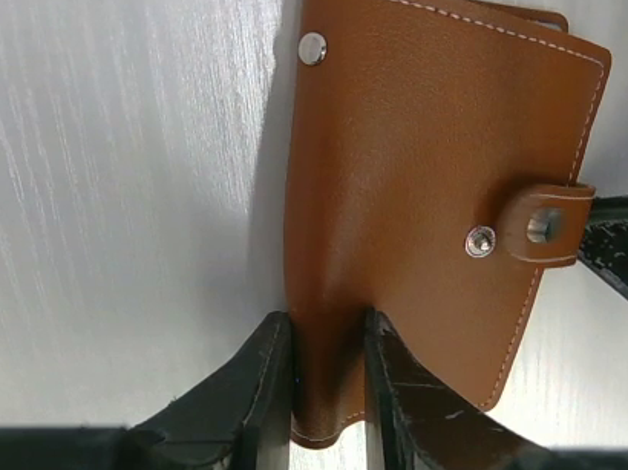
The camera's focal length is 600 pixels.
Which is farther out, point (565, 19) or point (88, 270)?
Point (565, 19) sits farther back.
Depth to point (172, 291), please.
5.4 inches or so.
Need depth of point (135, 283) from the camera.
Somewhere near 5.3 inches.
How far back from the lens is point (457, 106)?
Looks like 5.2 inches.
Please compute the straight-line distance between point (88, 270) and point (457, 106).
Close to 3.5 inches.
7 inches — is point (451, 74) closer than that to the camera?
yes
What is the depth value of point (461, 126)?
Around 5.3 inches.
